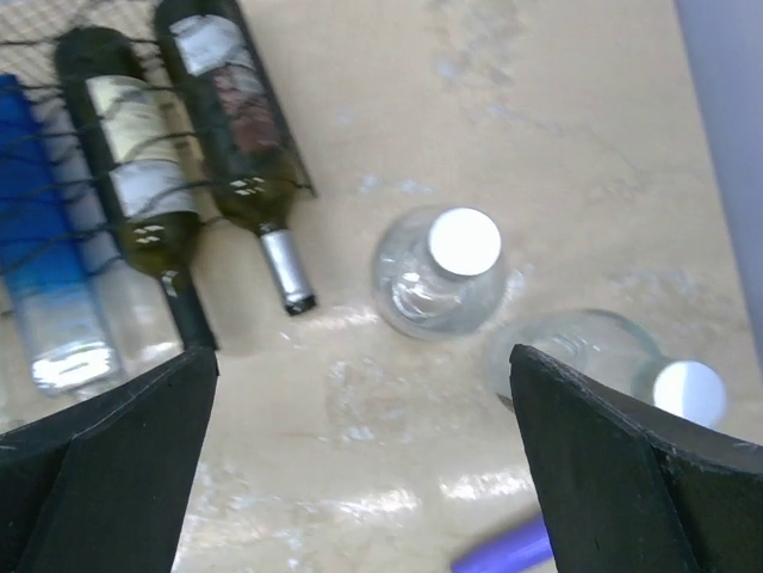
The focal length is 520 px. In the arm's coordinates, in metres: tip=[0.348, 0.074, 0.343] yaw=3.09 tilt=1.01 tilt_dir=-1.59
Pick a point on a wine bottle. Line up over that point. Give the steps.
Wine bottle: at (148, 205)
Where the gripper would land: (378, 394)
Error right in the image ≈ -0.178 m
Error up in the image ≈ 0.145 m
Image right, in the arm's axes = (cos(yaw), sin(yaw)) = (cos(3.09), sin(3.09)) = (-0.999, 0.052)
Image up, in the arm's axes = (-sin(yaw), cos(yaw)) = (-0.052, -0.999)
Move = error right * image right + error up * image up = -0.178 * (-0.999, 0.052) + 0.145 * (-0.052, -0.999) = (0.170, -0.154) m
New position = tip + move = (0.348, 0.074) + (0.170, -0.154) = (0.518, -0.080) m
Length of the move = sqrt(0.170^2 + (-0.154)^2) = 0.229 m
Lined up before moving (within 0.02 m)? 0.229 >= 0.02, so no
